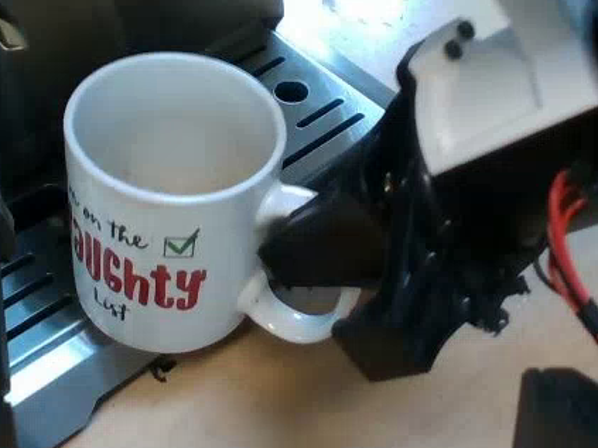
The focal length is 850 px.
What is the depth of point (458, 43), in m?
0.238
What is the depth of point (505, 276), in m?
0.252
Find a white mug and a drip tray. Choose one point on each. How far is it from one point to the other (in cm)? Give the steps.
White mug: pixel (176, 139), depth ≈ 35.9 cm
Drip tray: pixel (68, 365), depth ≈ 36.8 cm
Gap across the image ≈ 10.7 cm
Depth gap = 36.8 - 35.9 = 0.9 cm
Total distance = √(gap across the image² + depth gap²) = √(10.7² + 0.9²) = 10.7 cm
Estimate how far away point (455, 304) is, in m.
0.235
